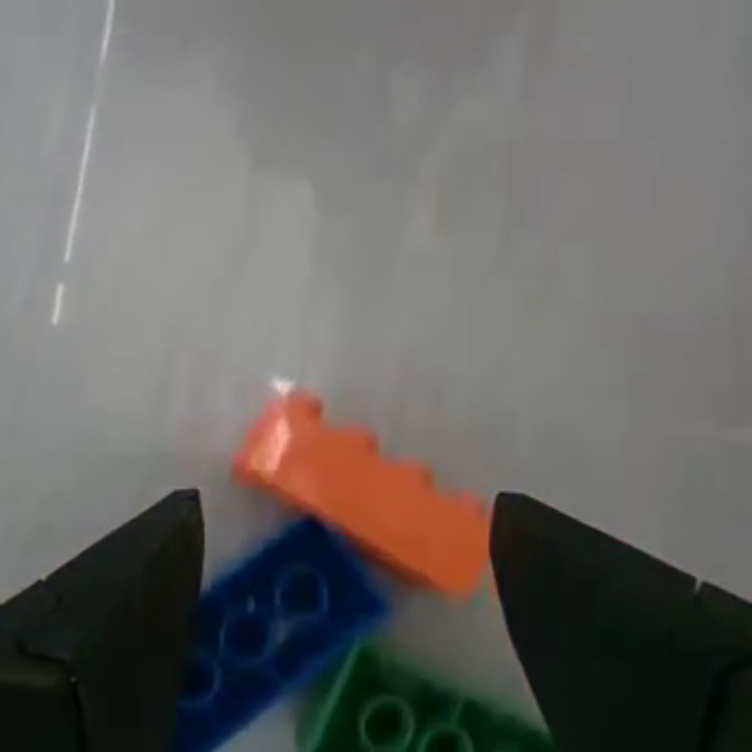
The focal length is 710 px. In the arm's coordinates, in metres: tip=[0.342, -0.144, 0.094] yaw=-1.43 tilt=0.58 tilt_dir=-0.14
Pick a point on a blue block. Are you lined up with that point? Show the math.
Blue block: pixel (287, 609)
Spot straight below the gripper: (285, 530)
Error right in the image ≈ 0.001 m
Error up in the image ≈ -0.018 m
Image right, in the arm's axes = (cos(yaw), sin(yaw)) = (cos(-1.43), sin(-1.43)) = (0.140, -0.990)
Image up, in the arm's axes = (-sin(yaw), cos(yaw)) = (0.990, 0.140)
Move = error right × image right + error up × image up = 0.001 × (0.140, -0.990) + (-0.018) × (0.990, 0.140) = (-0.018, -0.004) m
Target = tip + move = (0.342, -0.144) + (-0.018, -0.004) = (0.324, -0.148) m
Distance to move = √((-0.018)² + (-0.004)²) = 0.018 m
Lined up (within 0.02 m)? 0.018 < 0.02, so yes
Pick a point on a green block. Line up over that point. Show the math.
Green block: pixel (394, 729)
Spot straight below the gripper: (285, 530)
Error right in the image ≈ 0.028 m
Error up in the image ≈ -0.047 m
Image right, in the arm's axes = (cos(yaw), sin(yaw)) = (cos(-1.43), sin(-1.43)) = (0.140, -0.990)
Image up, in the arm's axes = (-sin(yaw), cos(yaw)) = (0.990, 0.140)
Move = error right × image right + error up × image up = 0.028 × (0.140, -0.990) + (-0.047) × (0.990, 0.140) = (-0.043, -0.034) m
Target = tip + move = (0.342, -0.144) + (-0.043, -0.034) = (0.299, -0.178) m
Distance to move = √((-0.043)² + (-0.034)²) = 0.055 m
Lined up before the move (within 0.02 m)? 0.055 ≥ 0.02, so no
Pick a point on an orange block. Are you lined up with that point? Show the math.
Orange block: pixel (311, 459)
Spot straight below the gripper: (285, 530)
Error right in the image ≈ 0.005 m
Error up in the image ≈ 0.015 m
Image right, in the arm's axes = (cos(yaw), sin(yaw)) = (cos(-1.43), sin(-1.43)) = (0.140, -0.990)
Image up, in the arm's axes = (-sin(yaw), cos(yaw)) = (0.990, 0.140)
Move = error right × image right + error up × image up = 0.005 × (0.140, -0.990) + 0.015 × (0.990, 0.140) = (0.016, -0.003) m
Target = tip + move = (0.342, -0.144) + (0.016, -0.003) = (0.358, -0.147) m
Distance to move = √(0.016² + (-0.003)²) = 0.016 m
Lined up (within 0.02 m)? 0.016 < 0.02, so yes
